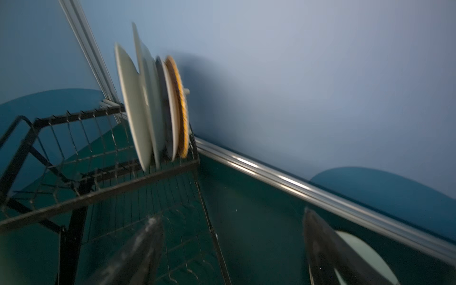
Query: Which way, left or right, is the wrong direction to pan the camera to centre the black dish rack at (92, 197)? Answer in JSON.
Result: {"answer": "right"}
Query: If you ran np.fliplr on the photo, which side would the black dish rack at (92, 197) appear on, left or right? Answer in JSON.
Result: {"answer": "right"}
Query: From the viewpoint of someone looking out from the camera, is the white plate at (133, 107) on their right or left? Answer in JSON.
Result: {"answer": "left"}
